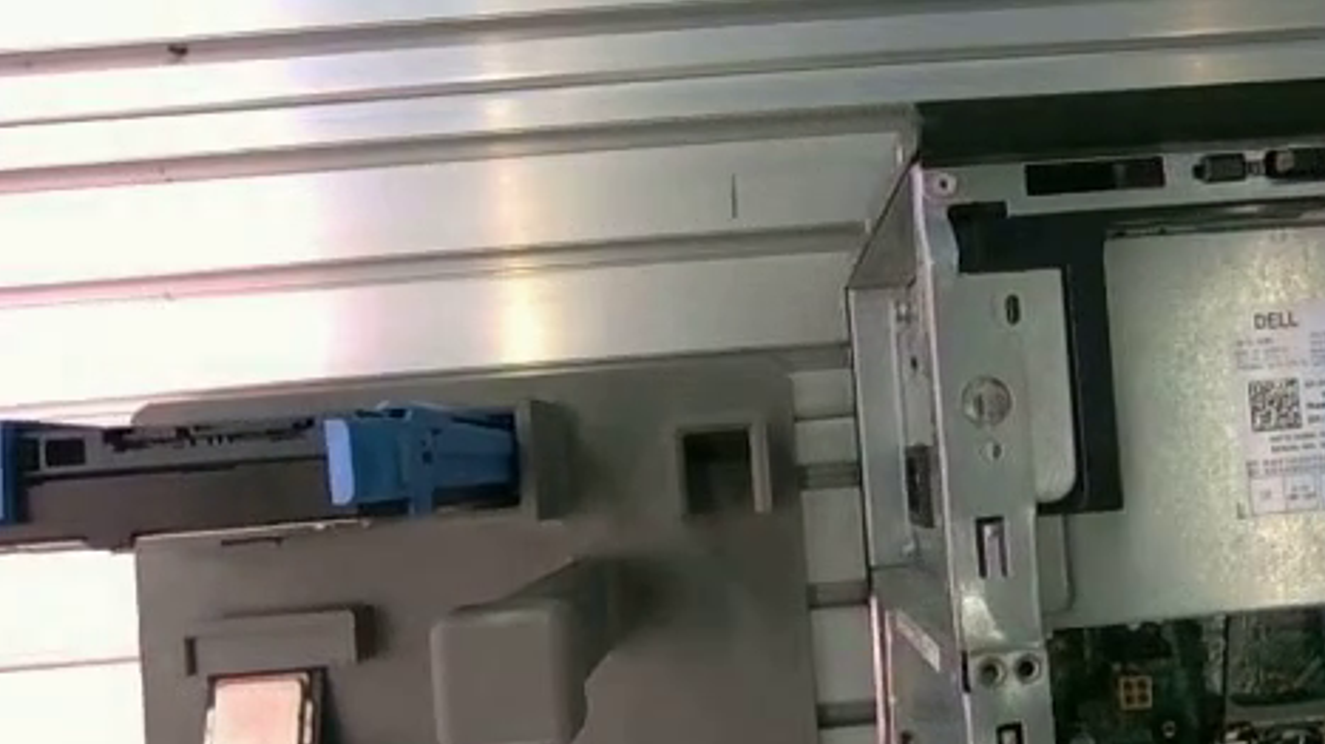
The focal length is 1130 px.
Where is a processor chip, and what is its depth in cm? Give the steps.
Location: (262, 714)
Edges: (205, 728), (313, 728)
Apparent size = 313 − 205 = 108 px
Real size ≈ 3.4 cm
Distance = focal length × real size ÷ apparent size = 1130 × 3.4 ÷ 108 = 35.6 cm
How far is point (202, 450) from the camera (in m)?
0.221
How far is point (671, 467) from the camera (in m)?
0.334
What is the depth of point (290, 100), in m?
0.382
